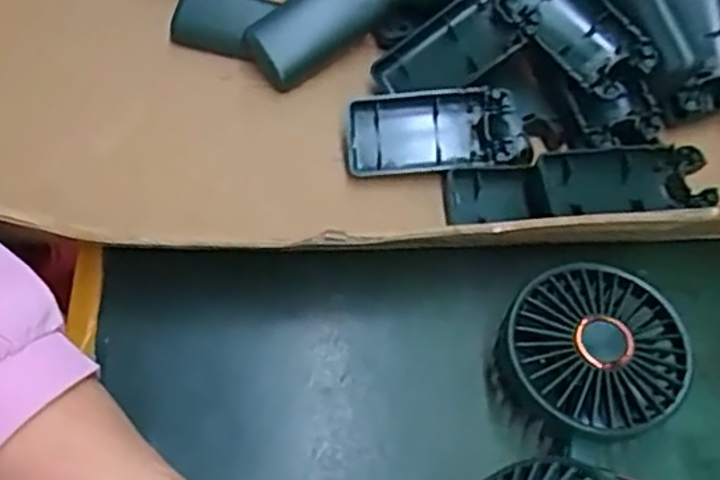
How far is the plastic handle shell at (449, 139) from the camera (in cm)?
43.3
